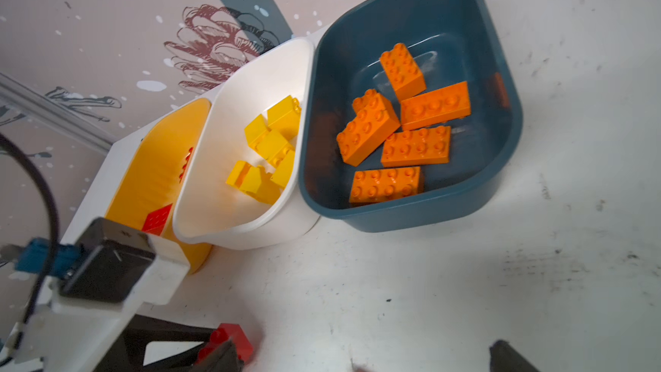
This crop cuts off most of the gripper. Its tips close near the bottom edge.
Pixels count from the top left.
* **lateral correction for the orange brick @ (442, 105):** Right
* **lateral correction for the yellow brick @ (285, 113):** Left
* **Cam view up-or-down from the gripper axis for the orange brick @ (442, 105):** Up
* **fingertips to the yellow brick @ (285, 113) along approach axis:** 27.3cm
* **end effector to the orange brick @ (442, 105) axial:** 20.1cm
